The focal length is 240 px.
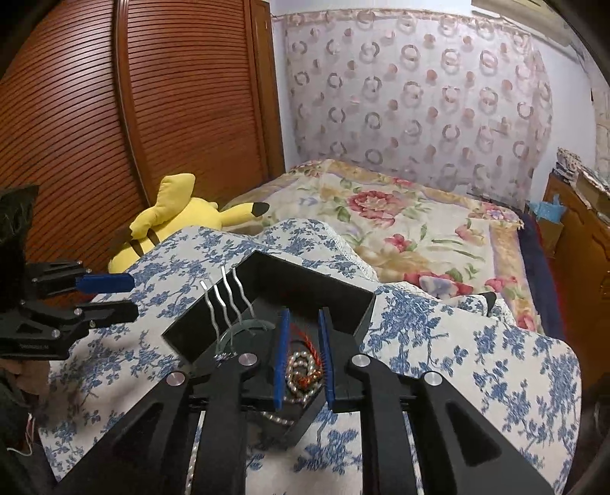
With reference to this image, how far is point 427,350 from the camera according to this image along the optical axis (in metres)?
0.188

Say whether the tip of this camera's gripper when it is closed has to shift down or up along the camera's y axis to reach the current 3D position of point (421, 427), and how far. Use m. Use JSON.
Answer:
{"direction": "down", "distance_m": 0.016}

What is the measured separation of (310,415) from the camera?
132 mm

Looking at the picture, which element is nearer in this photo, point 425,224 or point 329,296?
point 329,296

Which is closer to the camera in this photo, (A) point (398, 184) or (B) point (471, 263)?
(B) point (471, 263)

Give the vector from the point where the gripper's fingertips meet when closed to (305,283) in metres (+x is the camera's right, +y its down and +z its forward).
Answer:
(0.001, -0.013, 0.083)

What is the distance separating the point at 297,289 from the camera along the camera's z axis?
0.222m

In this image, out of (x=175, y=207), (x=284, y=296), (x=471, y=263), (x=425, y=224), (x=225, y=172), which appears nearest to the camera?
(x=284, y=296)

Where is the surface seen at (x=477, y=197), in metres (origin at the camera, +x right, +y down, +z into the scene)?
(1.450, -0.500, 1.523)

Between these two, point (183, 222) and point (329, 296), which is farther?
point (183, 222)

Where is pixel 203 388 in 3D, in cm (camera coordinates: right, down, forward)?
(-3.4, 4.4, 6.5)

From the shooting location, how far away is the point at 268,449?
0.135 meters

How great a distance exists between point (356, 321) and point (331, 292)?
0.034 metres

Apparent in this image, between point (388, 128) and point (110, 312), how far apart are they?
2.028m

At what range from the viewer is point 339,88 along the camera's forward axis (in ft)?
5.227

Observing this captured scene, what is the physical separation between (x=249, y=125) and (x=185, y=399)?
1290 millimetres

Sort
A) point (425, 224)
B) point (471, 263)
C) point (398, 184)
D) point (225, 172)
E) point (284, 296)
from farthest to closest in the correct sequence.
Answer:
point (398, 184)
point (225, 172)
point (425, 224)
point (471, 263)
point (284, 296)

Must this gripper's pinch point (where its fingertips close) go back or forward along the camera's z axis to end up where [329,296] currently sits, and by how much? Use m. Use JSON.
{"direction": "forward", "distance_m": 0.074}

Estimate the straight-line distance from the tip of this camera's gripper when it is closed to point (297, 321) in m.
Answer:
0.108

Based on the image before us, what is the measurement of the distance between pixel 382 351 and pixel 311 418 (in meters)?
0.092

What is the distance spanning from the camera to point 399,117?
4.985ft

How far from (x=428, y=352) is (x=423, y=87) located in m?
1.924

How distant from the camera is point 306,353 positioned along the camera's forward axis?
0.199 m

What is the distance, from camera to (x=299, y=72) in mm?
1635

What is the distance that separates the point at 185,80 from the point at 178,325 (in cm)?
99.5

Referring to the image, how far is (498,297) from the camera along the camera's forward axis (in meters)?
0.515

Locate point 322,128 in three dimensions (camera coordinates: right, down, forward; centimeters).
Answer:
(16.9, -116.9, 190.9)
